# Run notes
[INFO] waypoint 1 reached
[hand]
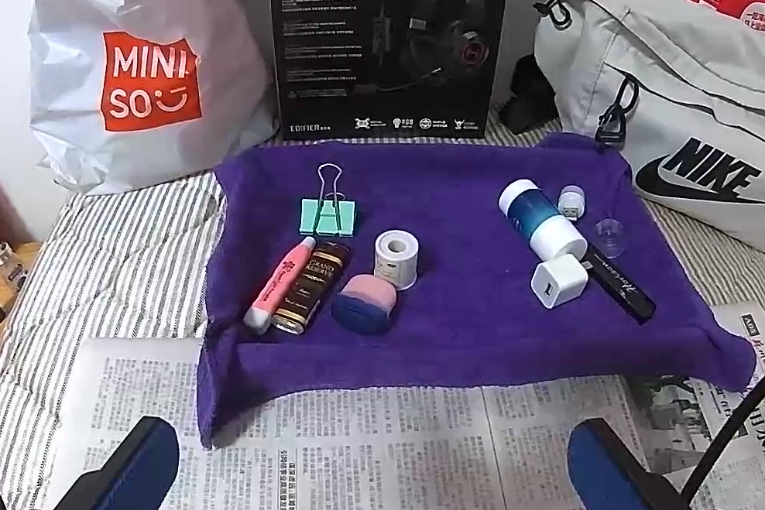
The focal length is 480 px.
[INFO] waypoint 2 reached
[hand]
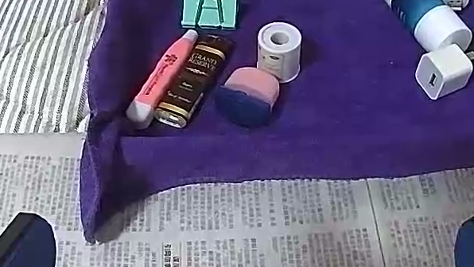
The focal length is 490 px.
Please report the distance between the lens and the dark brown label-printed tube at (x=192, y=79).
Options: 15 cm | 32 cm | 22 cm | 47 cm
32 cm
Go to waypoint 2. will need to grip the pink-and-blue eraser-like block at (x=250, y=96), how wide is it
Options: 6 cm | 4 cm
4 cm
